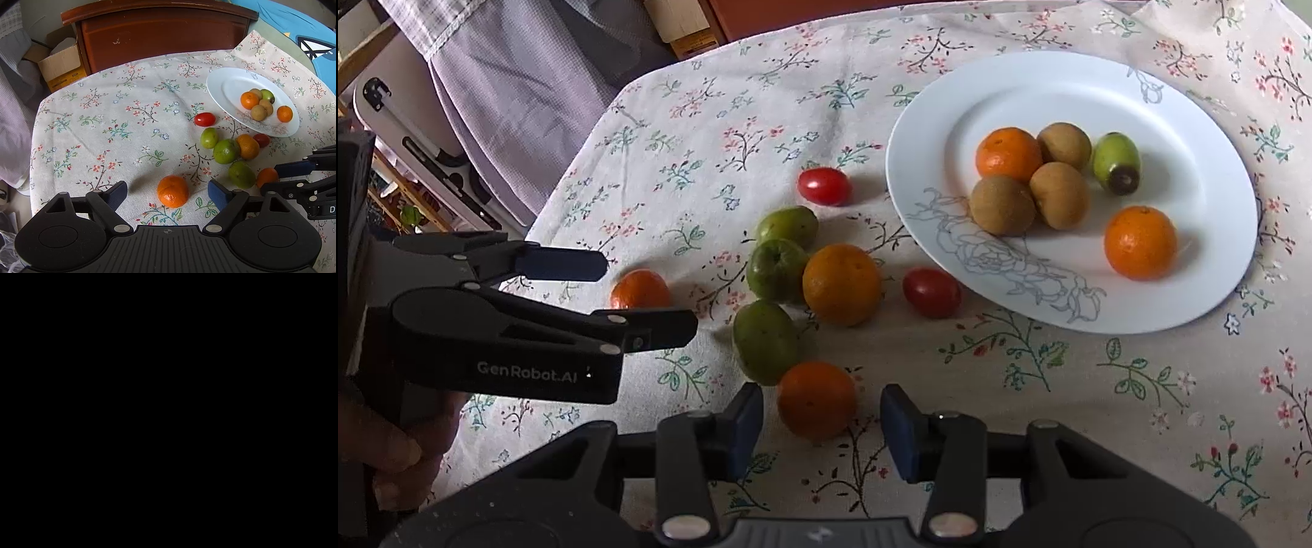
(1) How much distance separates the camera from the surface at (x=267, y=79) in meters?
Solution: Looks like 0.302 m.
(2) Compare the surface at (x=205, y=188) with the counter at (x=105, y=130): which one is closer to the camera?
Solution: The surface at (x=205, y=188).
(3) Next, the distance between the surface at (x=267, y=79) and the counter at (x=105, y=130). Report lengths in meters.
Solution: Roughly 0.370 m in a straight line.
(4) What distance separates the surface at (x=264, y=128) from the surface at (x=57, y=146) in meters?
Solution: roughly 0.320 m
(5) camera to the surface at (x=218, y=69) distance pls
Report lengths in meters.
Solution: 0.302 m, roughly.
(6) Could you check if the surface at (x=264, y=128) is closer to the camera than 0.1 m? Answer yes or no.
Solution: no
